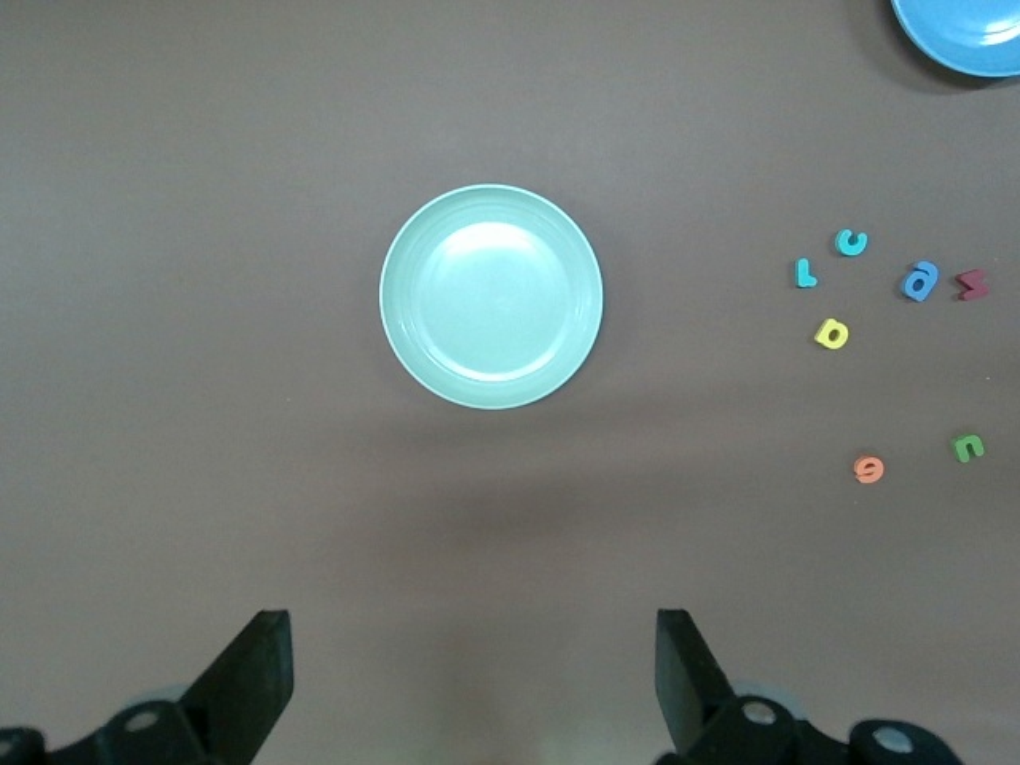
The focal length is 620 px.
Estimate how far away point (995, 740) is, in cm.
64.0
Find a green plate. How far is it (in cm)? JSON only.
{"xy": [490, 286], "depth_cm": 56.1}
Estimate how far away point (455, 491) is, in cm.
60.5
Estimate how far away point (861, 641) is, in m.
0.624
